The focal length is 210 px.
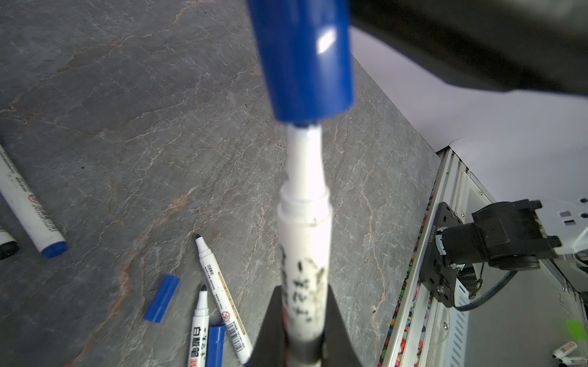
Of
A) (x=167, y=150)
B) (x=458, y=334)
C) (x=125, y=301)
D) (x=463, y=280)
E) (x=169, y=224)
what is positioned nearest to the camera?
(x=125, y=301)

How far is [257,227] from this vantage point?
251 mm

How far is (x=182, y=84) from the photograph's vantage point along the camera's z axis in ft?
0.912

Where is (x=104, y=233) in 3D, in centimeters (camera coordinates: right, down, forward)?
(-17.4, 4.5, 18.6)

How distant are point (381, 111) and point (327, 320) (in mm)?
506

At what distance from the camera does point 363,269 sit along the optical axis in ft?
0.980

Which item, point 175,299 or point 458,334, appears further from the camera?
point 458,334

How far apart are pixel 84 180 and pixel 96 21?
202 mm

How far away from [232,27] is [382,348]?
519mm

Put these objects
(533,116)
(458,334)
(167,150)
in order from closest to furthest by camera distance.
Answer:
1. (167,150)
2. (458,334)
3. (533,116)

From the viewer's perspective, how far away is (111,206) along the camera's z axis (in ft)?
0.641

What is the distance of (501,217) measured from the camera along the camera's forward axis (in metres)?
0.300

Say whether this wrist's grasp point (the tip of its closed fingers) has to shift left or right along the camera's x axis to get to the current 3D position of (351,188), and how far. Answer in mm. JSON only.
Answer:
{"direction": "right", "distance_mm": 90}

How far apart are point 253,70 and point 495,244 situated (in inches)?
17.54

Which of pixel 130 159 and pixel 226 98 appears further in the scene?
pixel 226 98

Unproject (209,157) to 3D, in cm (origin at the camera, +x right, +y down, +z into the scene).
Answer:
(-10.9, -2.7, 25.7)

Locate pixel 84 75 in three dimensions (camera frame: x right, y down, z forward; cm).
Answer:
(-23.5, -10.8, 22.7)

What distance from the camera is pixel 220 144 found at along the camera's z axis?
27.0cm

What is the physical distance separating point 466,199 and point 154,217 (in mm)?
645

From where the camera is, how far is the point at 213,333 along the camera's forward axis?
186 mm

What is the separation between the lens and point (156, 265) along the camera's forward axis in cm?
19.4

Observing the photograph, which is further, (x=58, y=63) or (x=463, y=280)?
(x=463, y=280)

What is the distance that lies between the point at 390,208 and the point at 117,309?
0.382 meters

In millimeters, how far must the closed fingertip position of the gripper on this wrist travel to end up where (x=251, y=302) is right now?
151

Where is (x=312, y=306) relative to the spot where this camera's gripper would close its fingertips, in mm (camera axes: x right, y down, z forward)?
(5, -19, -37)

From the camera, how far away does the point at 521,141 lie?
0.500 meters

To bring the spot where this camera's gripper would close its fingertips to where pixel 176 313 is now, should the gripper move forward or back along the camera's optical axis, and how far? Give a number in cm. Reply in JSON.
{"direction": "forward", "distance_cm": 9.4}
